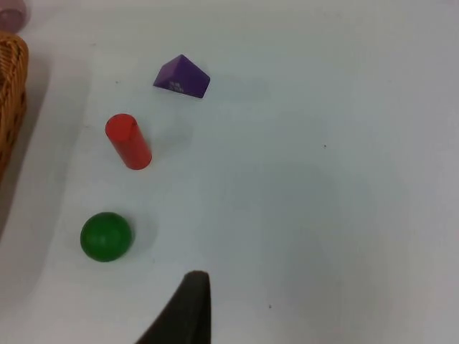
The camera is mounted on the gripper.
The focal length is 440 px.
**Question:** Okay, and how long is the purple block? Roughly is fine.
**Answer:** 6cm

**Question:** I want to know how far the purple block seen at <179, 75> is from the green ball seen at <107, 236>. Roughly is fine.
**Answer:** 18cm

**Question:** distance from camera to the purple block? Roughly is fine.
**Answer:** 46cm

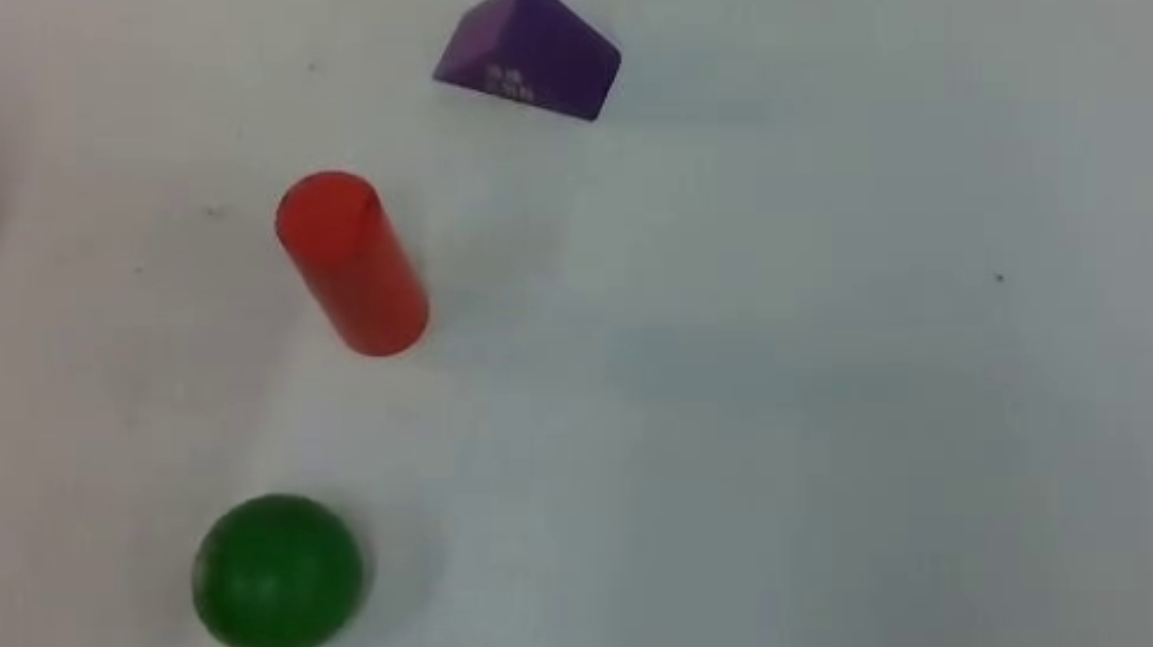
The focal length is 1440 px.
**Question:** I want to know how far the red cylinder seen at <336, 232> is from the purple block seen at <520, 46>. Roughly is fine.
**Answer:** 10cm

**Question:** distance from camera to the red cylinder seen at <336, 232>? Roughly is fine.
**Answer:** 39cm

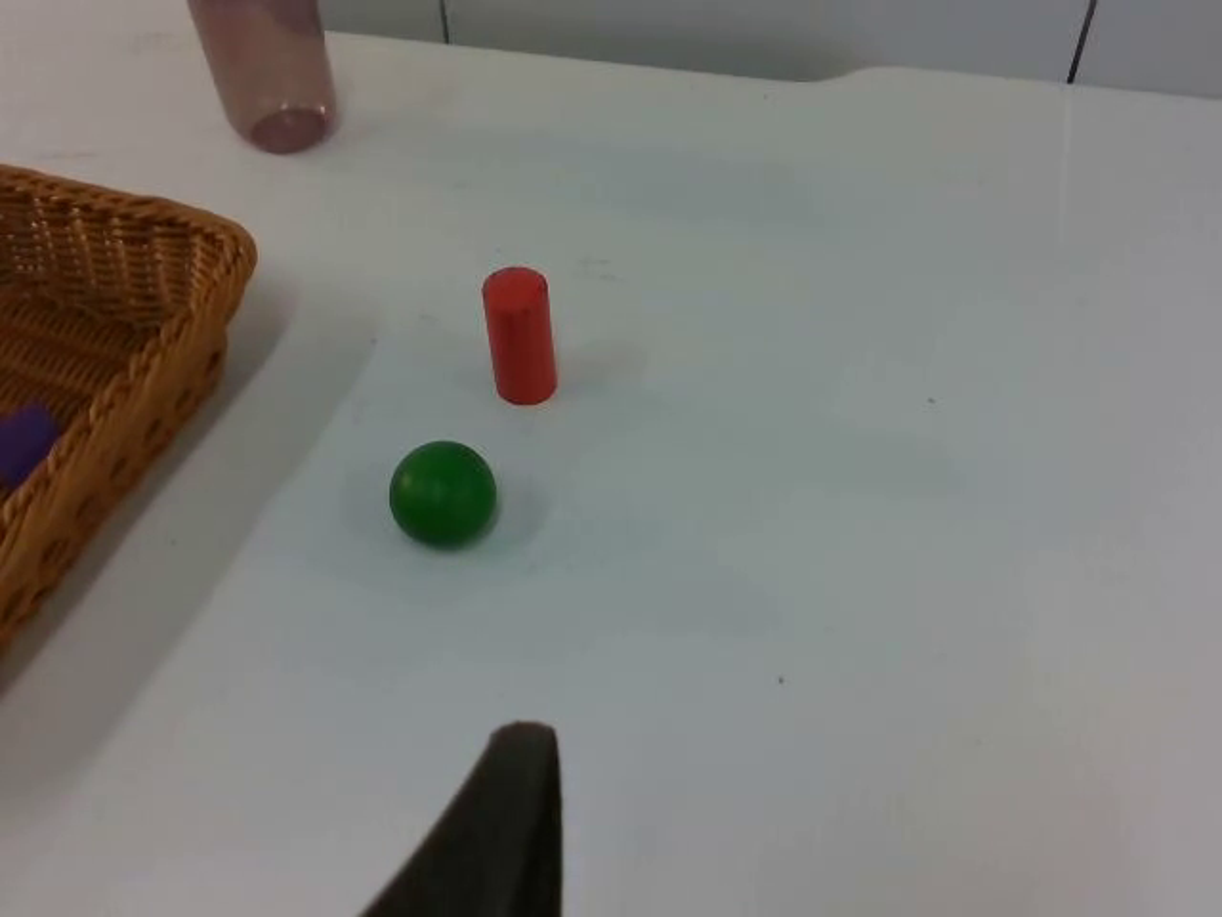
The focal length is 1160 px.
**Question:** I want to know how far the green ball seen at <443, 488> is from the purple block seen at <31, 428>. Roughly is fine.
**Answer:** 18cm

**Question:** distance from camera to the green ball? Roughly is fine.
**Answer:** 47cm

